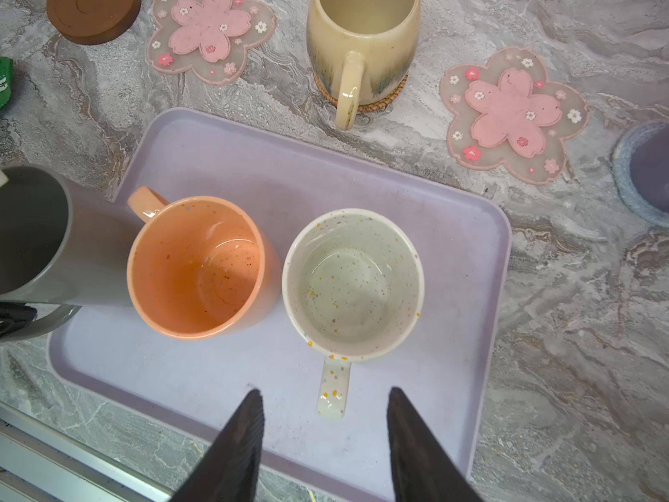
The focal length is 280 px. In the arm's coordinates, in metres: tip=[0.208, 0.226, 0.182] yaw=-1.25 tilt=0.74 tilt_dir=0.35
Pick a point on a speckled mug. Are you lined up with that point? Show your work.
Speckled mug: at (354, 282)
Where the gripper would land if it went straight down: (327, 371)
Error right in the image ≈ 0.025 m
Error up in the image ≈ 0.065 m
Image right, in the arm's axes = (cos(yaw), sin(yaw)) = (cos(-1.25), sin(-1.25)) = (0.315, -0.949)
Image up, in the arm's axes = (-sin(yaw), cos(yaw)) = (0.949, 0.315)
Move = error right · image right + error up · image up = 0.025 · (0.315, -0.949) + 0.065 · (0.949, 0.315) = (0.070, -0.003) m
Goal = tip + move = (0.208, 0.226) + (0.070, -0.003) = (0.278, 0.223) m
Distance to move = √(0.070² + (-0.003)²) = 0.070 m
Lined up (within 0.02 m)? 0.070 ≥ 0.02, so no
